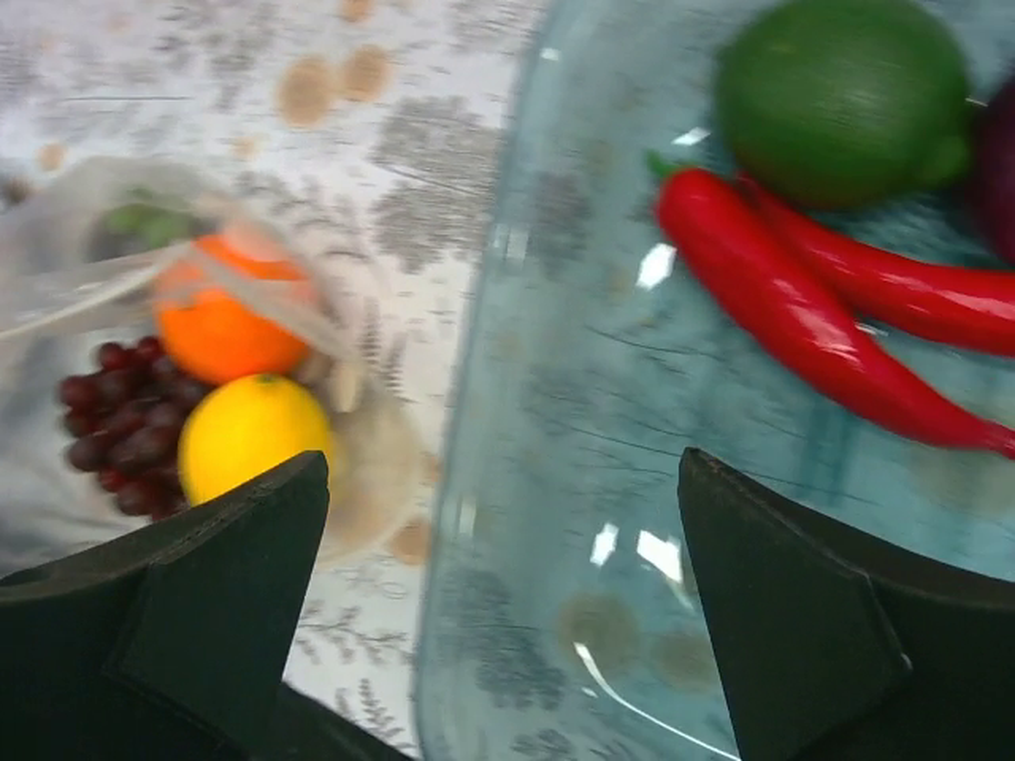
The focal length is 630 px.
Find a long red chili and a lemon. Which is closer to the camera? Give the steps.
Long red chili: pixel (731, 249), depth ≈ 22.4 cm
Lemon: pixel (256, 420), depth ≈ 27.8 cm
Depths: 22.4 < 27.8
Closer to the camera: long red chili
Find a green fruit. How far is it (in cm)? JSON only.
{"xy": [841, 94], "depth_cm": 18.8}
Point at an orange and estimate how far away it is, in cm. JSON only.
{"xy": [216, 340], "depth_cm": 28.6}
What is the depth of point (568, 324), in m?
0.289
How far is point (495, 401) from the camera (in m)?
0.305
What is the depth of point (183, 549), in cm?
8.6
